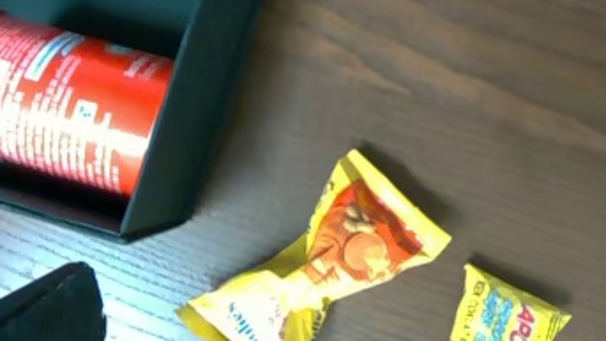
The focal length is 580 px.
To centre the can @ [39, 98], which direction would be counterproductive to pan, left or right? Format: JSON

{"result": "right"}

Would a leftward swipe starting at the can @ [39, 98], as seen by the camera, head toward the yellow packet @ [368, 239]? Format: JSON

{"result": "no"}

